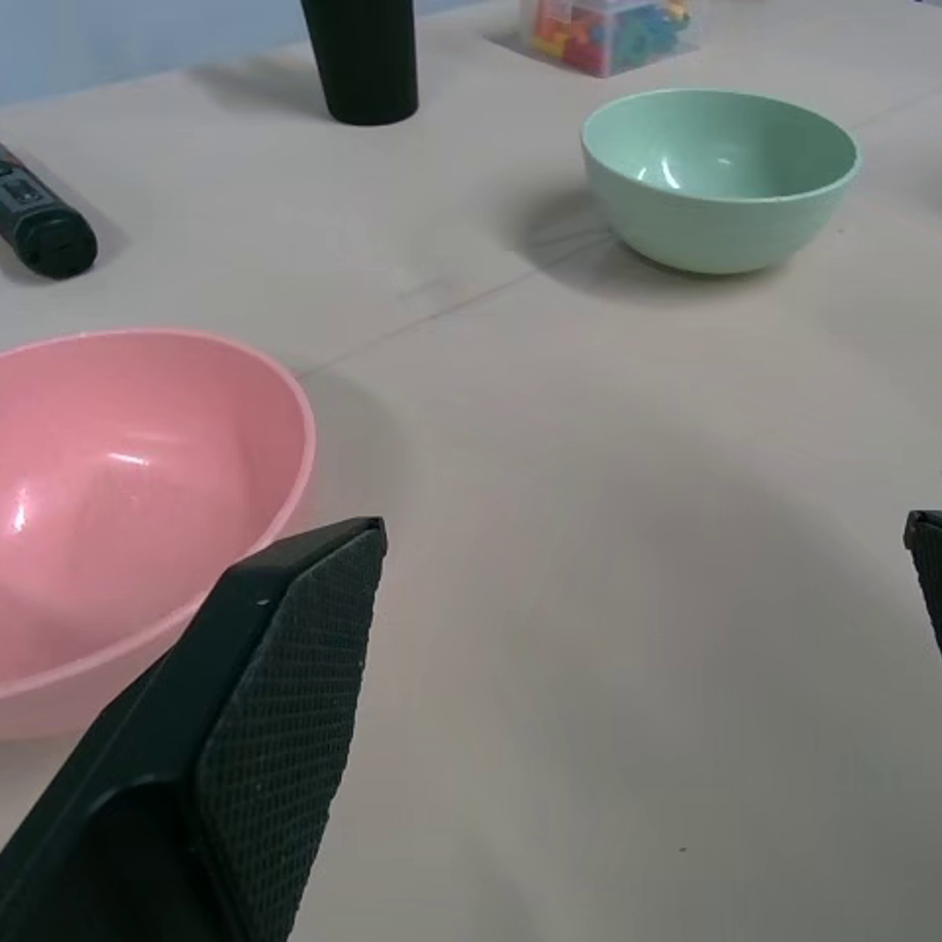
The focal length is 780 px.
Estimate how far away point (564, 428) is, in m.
0.305
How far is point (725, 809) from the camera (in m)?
0.193
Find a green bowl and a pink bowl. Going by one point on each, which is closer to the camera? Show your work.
Green bowl: pixel (715, 181), depth ≈ 42.4 cm
Pink bowl: pixel (126, 462), depth ≈ 27.4 cm
Comparison: 27.4 < 42.4
Answer: pink bowl
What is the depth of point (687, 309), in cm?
36.4
